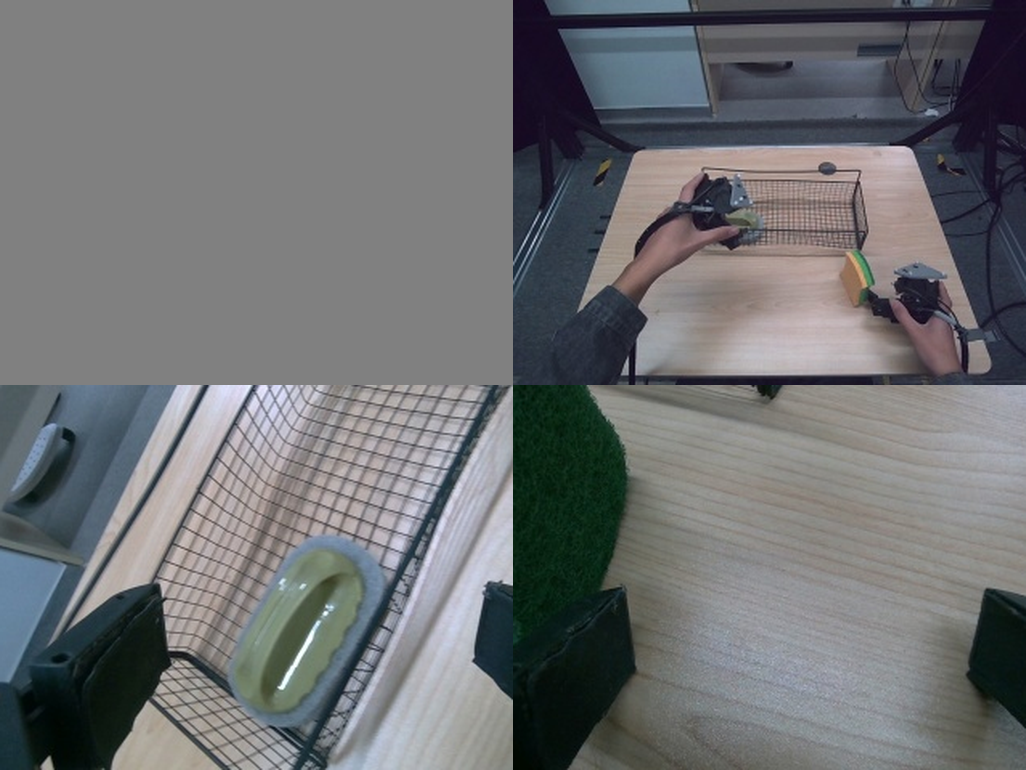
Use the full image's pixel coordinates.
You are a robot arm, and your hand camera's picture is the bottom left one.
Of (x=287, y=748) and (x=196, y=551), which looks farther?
(x=196, y=551)

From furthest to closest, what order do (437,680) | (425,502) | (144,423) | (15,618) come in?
(144,423), (15,618), (425,502), (437,680)

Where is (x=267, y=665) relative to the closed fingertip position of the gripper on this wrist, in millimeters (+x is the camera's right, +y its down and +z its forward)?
(-11, 49, 111)

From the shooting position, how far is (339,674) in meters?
0.22

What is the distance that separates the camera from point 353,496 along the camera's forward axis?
26.3 centimetres

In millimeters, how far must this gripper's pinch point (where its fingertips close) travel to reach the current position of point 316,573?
113

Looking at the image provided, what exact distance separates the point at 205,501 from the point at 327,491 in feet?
0.40

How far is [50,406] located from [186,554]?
1138mm

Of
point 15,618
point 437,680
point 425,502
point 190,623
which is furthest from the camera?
point 15,618

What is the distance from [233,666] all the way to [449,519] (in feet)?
0.59

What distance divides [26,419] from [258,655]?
4.156 ft

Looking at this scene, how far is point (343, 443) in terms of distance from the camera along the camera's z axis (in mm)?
276

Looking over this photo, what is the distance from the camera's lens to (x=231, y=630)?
29.1 centimetres

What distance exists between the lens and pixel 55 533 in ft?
5.19

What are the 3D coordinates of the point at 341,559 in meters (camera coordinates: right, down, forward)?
(0.056, -0.012, 0.224)

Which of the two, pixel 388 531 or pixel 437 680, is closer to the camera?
pixel 437 680

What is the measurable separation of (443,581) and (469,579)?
0.049 feet

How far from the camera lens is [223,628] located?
29.5cm

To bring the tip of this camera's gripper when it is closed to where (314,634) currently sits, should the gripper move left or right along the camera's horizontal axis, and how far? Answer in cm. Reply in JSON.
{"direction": "right", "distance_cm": 1.9}

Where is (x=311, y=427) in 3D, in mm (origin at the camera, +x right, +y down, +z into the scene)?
(48, -129, 295)

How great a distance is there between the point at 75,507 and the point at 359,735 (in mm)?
1615

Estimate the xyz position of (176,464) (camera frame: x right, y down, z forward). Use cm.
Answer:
(-8.3, -11.9, 37.2)

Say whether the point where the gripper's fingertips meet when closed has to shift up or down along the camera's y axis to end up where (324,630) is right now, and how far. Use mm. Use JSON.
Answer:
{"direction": "down", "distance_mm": 26}

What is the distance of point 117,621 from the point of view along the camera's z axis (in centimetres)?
7.5

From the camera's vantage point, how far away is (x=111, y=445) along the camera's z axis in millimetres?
1520

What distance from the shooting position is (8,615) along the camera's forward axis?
4.134 feet

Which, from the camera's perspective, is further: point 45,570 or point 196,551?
point 45,570
